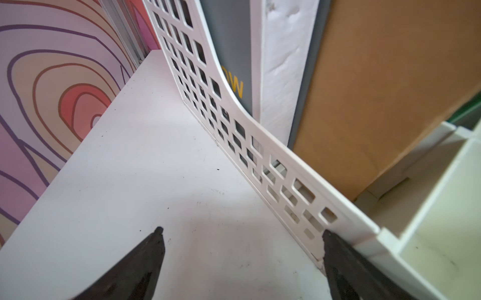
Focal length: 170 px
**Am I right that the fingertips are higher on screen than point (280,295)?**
Yes

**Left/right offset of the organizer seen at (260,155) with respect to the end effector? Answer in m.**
Right: 0.014 m

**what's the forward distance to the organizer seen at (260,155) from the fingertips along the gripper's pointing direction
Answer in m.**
0.042 m

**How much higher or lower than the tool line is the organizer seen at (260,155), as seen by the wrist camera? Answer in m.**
Up: 0.029 m

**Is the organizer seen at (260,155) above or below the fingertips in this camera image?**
Above

